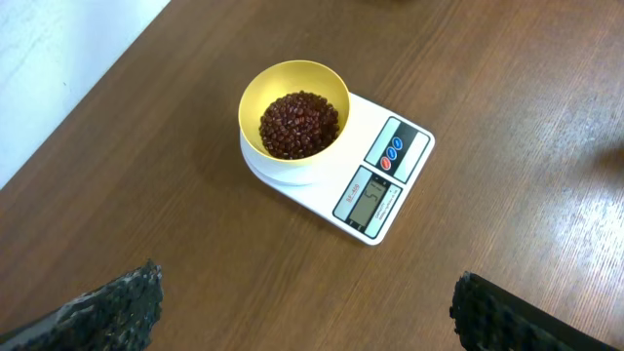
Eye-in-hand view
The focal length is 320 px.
How far left or right should I steer the arm to line up with the display at 371,196? Answer: 2.6 inches right to line up with the display at 371,196.
Determine the axial distance between the fingertips and the scale at 352,188. Answer: It's 9.7 inches.
Compute the distance along the gripper's forward axis from the finger tips to the display at 371,196. Answer: It's 9.6 inches.
The gripper tips — how far from the bowl at 295,76? Answer: That's about 11.9 inches.
